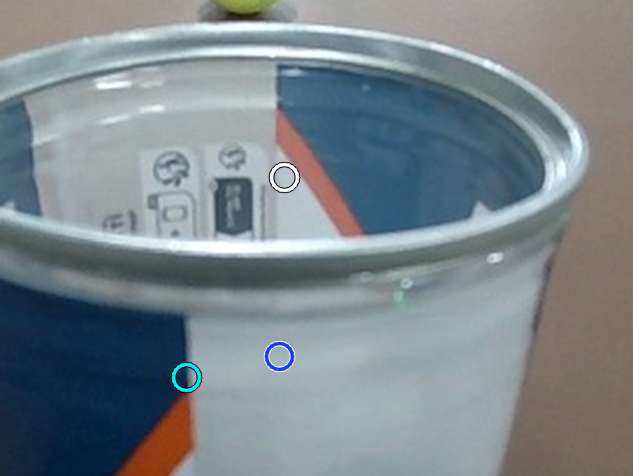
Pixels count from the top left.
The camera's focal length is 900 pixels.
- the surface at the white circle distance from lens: 13.5 cm
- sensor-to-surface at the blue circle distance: 7.8 cm
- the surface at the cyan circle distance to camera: 7.9 cm
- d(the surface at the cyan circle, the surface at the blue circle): 0.9 cm
